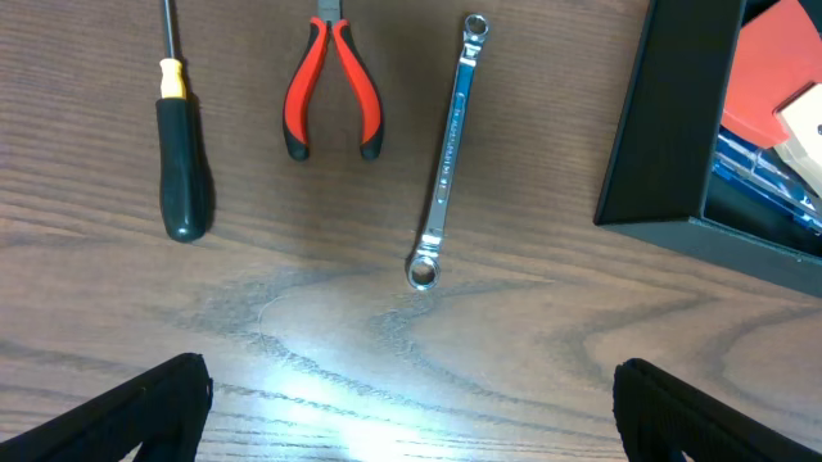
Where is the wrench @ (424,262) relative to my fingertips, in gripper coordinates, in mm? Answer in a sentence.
Move the gripper 6 millimeters right, 50 millimeters down and 138 millimeters forward.
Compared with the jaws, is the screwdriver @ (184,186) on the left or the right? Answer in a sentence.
The lateral correction needed for the screwdriver @ (184,186) is to the left.
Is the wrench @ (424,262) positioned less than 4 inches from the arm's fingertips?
no
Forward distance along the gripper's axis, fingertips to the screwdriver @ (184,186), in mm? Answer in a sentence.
In the gripper's forward direction, the gap from the tips to the screwdriver @ (184,186) measures 131 millimeters.
